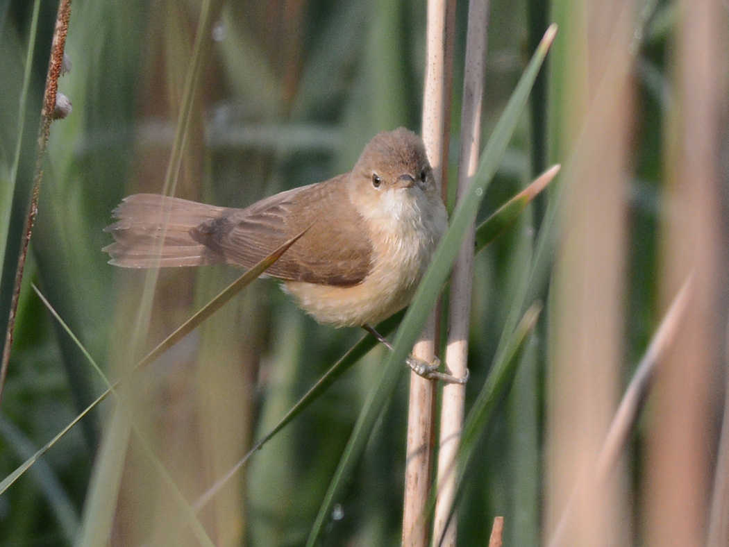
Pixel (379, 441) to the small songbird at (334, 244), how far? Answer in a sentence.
My estimate is 7.2 cm.
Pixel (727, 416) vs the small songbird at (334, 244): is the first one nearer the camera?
yes
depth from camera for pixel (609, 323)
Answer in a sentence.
The camera is 24.7 cm from pixel (609, 323).
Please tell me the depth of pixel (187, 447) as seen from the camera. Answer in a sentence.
The depth is 26.3 cm.
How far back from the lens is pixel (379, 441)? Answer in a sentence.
Pixel (379, 441) sits about 33.5 cm away.
